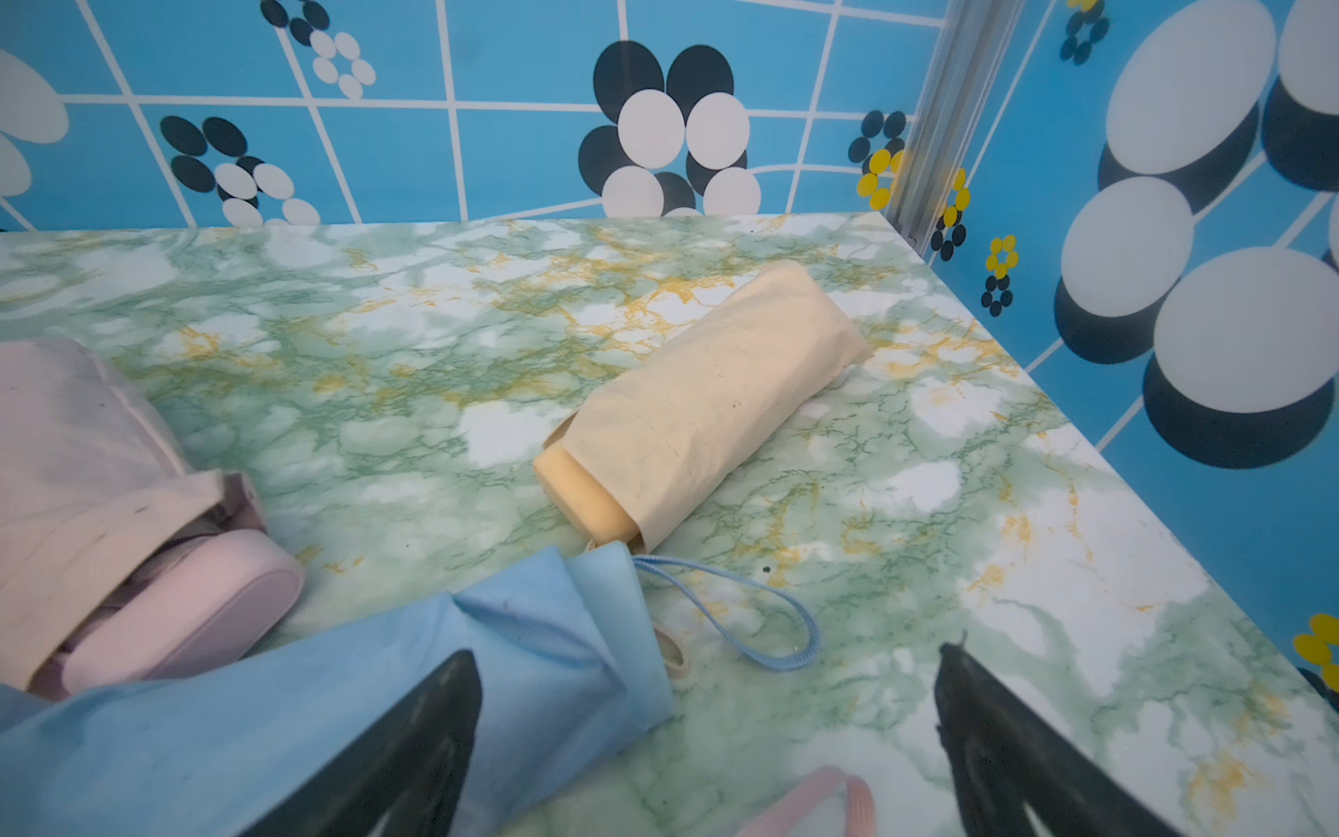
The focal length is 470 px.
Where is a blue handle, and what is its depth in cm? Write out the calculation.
Position in the image: (648, 562)
Endpoints: (650, 556), (817, 654)
Size in pixels = sqrt((817 - 650)**2 + (654 - 556)**2) = 194 px
True size ~ 7.1 cm
Distance = focal length * true size / size in pixels = 470 * 7.1 / 194 = 17.2 cm
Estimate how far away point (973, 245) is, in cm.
42.6
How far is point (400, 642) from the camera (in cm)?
12.0
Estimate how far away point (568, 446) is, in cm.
18.9
